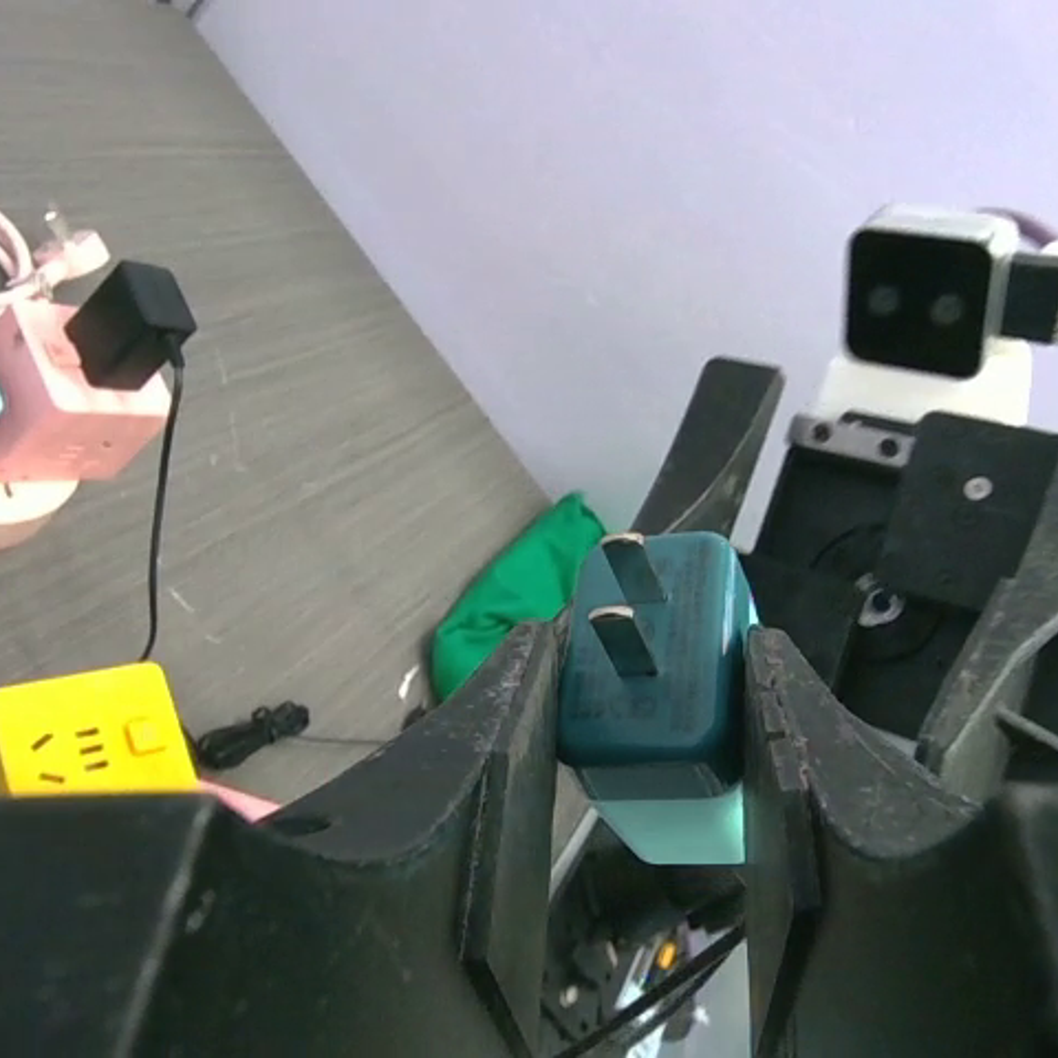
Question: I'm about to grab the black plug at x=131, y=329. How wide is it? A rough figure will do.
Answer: 5 cm

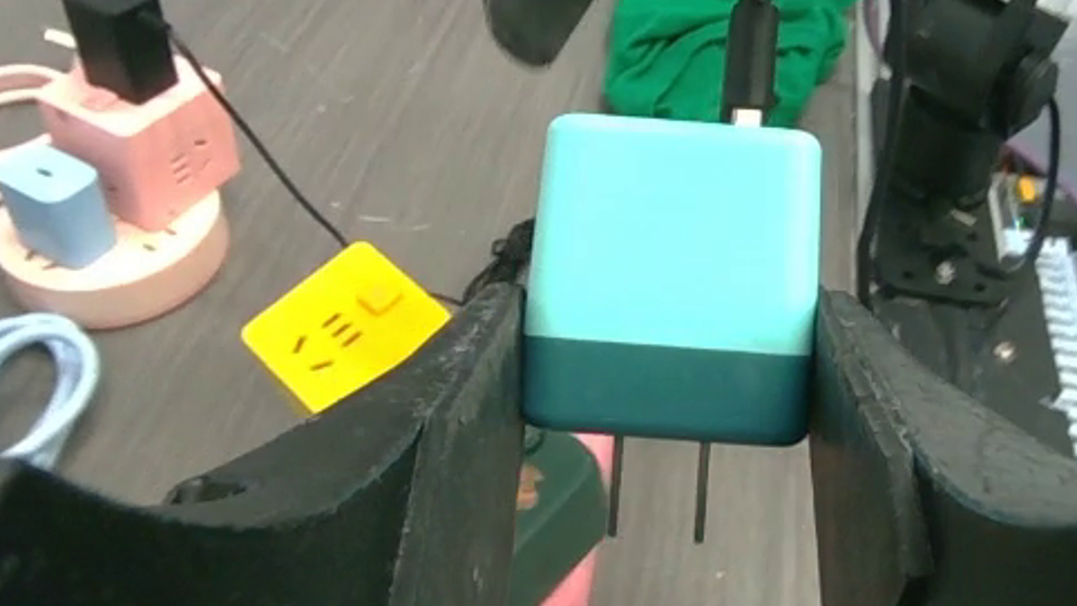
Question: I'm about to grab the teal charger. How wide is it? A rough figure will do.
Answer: 4 cm

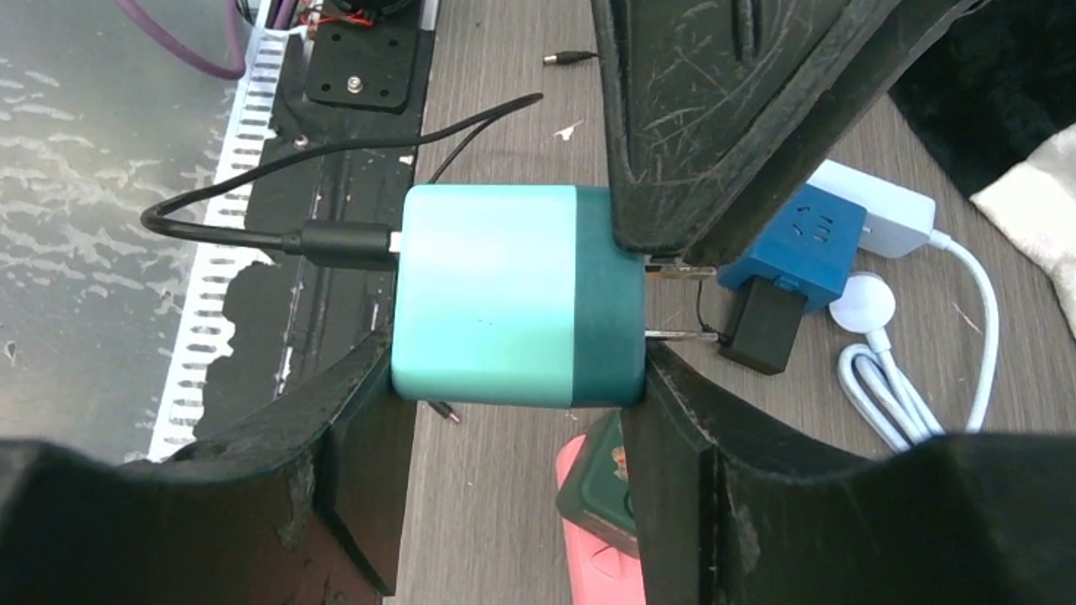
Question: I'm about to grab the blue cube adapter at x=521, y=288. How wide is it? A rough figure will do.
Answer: 4 cm

